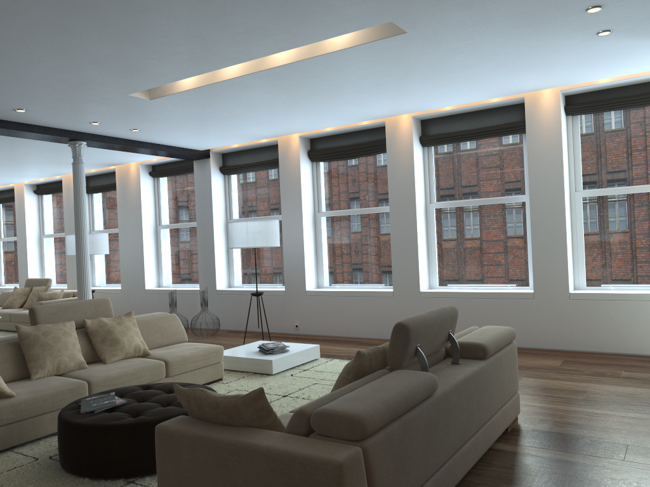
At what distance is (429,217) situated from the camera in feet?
25.3

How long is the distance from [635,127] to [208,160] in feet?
20.6

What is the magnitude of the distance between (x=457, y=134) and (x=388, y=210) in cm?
144

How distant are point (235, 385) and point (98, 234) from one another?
17.5 feet

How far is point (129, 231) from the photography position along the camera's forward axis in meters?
10.6

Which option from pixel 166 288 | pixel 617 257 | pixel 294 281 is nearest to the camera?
pixel 617 257

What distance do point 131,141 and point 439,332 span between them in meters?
6.23

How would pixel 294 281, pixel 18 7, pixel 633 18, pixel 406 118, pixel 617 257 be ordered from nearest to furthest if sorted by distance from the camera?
pixel 18 7
pixel 633 18
pixel 617 257
pixel 406 118
pixel 294 281

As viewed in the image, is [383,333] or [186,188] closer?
[383,333]

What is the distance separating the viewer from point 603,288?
6574 mm

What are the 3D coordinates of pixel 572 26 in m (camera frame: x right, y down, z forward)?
(1.95, -1.71, 4.43)

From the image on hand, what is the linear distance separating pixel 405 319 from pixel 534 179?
4.29m

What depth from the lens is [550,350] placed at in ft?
21.6

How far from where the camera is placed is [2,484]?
11.0 feet

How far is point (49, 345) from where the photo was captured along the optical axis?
4673 millimetres

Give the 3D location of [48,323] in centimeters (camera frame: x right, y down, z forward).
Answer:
(-243, 70, 495)

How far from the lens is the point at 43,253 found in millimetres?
12758

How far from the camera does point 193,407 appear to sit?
2.56m

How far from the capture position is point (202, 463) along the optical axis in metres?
2.41

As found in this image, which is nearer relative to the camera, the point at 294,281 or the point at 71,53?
the point at 71,53

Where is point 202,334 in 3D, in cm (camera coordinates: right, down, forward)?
(-196, 146, 903)

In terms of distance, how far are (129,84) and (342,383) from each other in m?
3.89

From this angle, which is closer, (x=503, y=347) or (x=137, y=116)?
(x=503, y=347)
